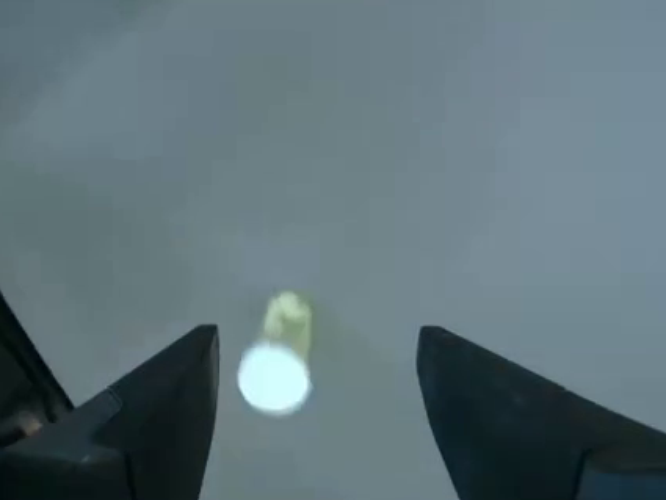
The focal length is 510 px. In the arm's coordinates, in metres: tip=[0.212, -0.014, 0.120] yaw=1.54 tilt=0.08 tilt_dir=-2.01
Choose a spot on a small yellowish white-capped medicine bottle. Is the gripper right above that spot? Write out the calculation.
Small yellowish white-capped medicine bottle: at (278, 358)
Where the gripper would land: (319, 215)
Gap right in the picture ≈ -0.014 m
Gap up in the picture ≈ -0.038 m
Picture right, in the arm's axes = (cos(yaw), sin(yaw)) = (cos(1.54), sin(1.54)) = (0.031, 1.000)
Picture up, in the arm's axes = (-sin(yaw), cos(yaw)) = (-1.000, 0.031)
Move = gap right × picture right + gap up × picture up = -0.014 × (0.031, 1.000) + (-0.038) × (-1.000, 0.031) = (0.038, -0.015) m
New position = tip + move = (0.212, -0.014) + (0.038, -0.015) = (0.250, -0.029) m
Distance to move = √(0.038² + (-0.015)²) = 0.041 m
Lined up (within 0.02 m)? 0.041 ≥ 0.02, so no
